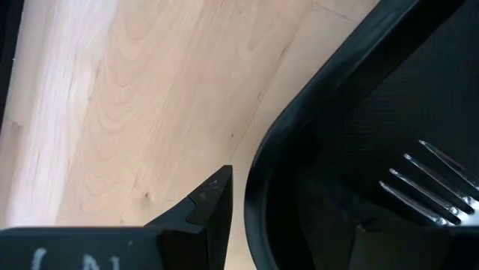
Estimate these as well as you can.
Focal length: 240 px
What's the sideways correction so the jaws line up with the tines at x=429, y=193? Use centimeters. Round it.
Right: 7 centimeters.
